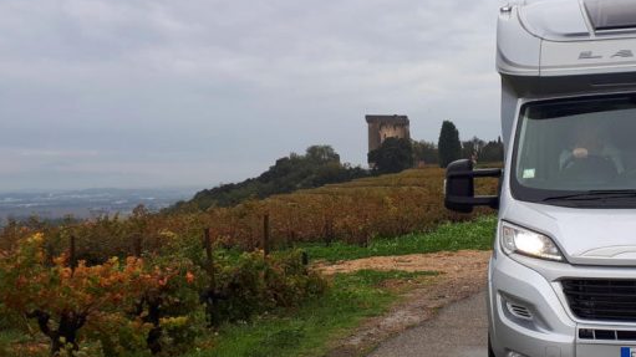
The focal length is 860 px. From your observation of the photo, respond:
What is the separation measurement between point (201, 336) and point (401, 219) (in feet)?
56.7

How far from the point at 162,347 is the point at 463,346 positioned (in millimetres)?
2974

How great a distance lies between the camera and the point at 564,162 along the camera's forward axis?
224 inches

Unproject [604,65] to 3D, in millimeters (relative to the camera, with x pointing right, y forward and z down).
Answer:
(1954, 5713, -774)

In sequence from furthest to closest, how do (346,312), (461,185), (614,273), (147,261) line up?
1. (346,312)
2. (147,261)
3. (461,185)
4. (614,273)

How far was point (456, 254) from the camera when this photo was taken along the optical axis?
19.4m

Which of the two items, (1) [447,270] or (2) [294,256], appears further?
(1) [447,270]

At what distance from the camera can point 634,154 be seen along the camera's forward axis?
5568 mm

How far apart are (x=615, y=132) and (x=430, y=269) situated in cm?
1061

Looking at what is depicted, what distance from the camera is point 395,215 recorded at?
85.9 ft

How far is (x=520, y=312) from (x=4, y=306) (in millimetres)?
4241

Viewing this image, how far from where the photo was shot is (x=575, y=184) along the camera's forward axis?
18.0 ft

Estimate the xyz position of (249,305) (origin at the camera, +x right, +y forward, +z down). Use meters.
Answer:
(-0.82, 10.78, 1.56)

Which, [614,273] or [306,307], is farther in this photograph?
[306,307]

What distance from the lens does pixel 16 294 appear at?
717cm

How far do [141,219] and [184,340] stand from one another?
15.0m

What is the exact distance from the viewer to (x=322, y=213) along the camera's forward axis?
28.8 m

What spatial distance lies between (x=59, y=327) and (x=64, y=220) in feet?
48.5

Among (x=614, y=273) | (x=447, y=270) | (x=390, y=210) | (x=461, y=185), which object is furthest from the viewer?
(x=390, y=210)

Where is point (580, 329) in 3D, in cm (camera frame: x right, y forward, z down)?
(153, 491, 88)

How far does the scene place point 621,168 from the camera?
5.50 meters

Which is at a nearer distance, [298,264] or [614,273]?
[614,273]

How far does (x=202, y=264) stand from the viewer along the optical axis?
10.0 metres
